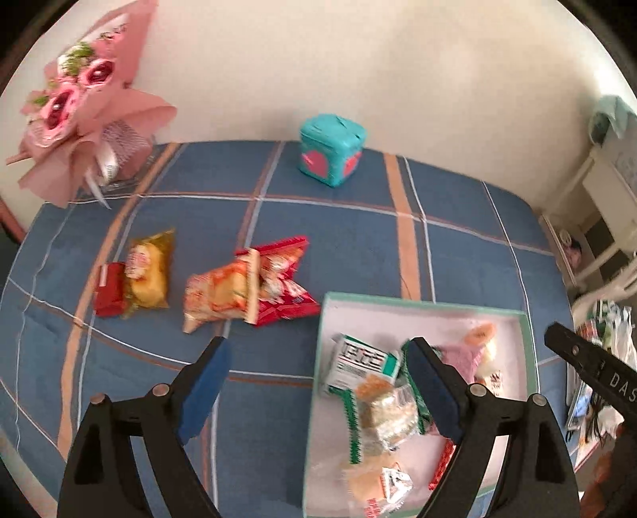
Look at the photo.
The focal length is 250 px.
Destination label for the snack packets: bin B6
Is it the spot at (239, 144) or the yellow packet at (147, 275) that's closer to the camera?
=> the yellow packet at (147, 275)
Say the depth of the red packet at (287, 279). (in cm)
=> around 23.3 cm
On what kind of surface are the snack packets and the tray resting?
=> They are resting on a surface covered with a blue cloth patterned with stripes.
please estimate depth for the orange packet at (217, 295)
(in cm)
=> around 20.3 cm
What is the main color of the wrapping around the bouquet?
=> The wrapping around the bouquet is pink.
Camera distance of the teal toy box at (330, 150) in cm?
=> around 29.2 cm
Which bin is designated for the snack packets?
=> The snack packets are designated for bin B6.
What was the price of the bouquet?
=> The photo cannot tell.
